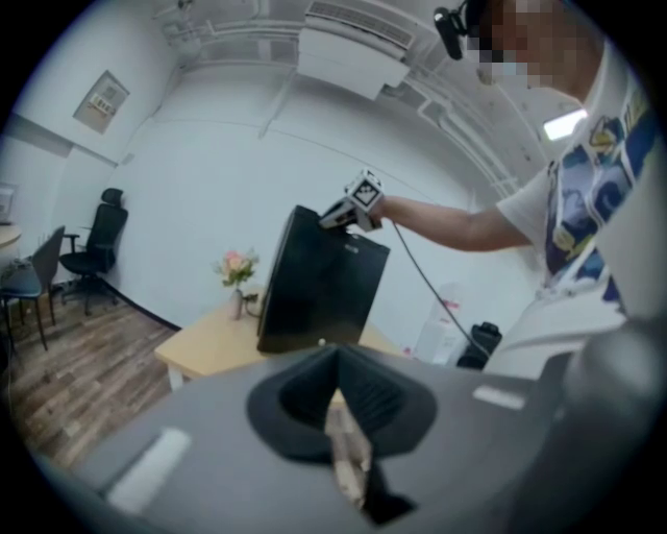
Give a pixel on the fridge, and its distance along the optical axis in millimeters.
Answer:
(317,288), 519 millimeters

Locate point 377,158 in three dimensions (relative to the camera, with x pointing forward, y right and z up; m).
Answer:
(1.381, 0.433, 1.119)

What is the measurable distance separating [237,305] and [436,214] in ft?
2.504

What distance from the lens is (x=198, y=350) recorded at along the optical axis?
13.30 inches

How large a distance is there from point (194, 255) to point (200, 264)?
10.5cm

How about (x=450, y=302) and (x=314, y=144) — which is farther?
(x=450, y=302)

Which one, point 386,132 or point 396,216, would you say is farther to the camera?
point 386,132

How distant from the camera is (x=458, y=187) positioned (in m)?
1.630

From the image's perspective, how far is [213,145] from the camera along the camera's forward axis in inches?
40.96

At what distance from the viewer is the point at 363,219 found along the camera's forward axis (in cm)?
41.2

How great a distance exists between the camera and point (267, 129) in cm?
114.1

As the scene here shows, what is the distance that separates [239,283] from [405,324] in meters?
1.607

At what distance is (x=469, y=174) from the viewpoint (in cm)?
167.7

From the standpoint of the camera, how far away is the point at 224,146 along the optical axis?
1.070m

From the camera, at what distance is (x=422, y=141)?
4.858ft

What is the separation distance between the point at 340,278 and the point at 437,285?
157.1 cm

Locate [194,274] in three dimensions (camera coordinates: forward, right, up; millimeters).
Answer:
(1109, -1237, -62)

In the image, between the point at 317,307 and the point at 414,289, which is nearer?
the point at 317,307
